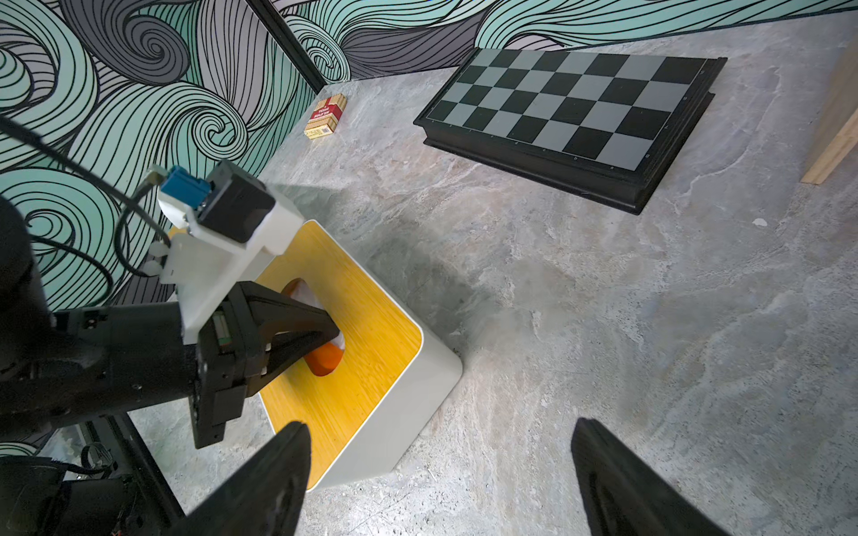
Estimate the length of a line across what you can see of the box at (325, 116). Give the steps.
Actual span: about 10.1 cm
Opposite edges: (315, 137), (337, 94)
Span in the image = sqrt((337 - 315)^2 + (137 - 94)^2) = 48 px
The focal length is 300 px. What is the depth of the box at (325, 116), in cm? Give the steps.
Distance from the camera = focal length * actual span / span in the image = 300 * 10.1 / 48 = 63.1 cm
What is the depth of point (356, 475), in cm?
23.5
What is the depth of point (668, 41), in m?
0.365
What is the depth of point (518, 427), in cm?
24.7
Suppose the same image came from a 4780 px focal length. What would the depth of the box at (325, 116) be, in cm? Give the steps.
Distance from the camera = focal length * actual span / span in the image = 4780 * 10.1 / 48 = 1005.8 cm
